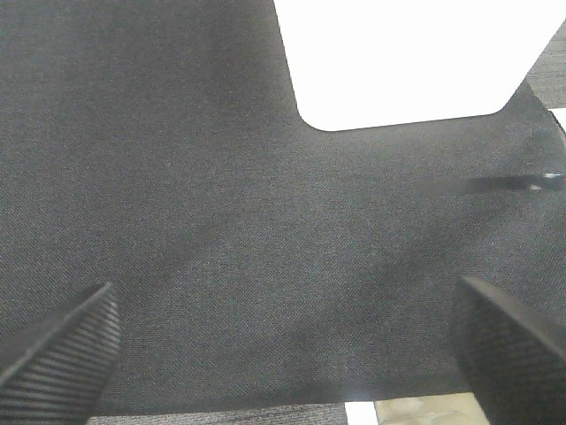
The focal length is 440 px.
Determine the distance from the spot at [159, 364] to the spot at [306, 196]. Use millimeters.
Answer: 183 millimeters
What's the length of the vector from the spot at [253, 177] to the spot at [193, 202], in millimeters?
Answer: 60 millimeters
distance camera the spot at [464, 329]
Use millimeters.
Answer: 103 millimeters
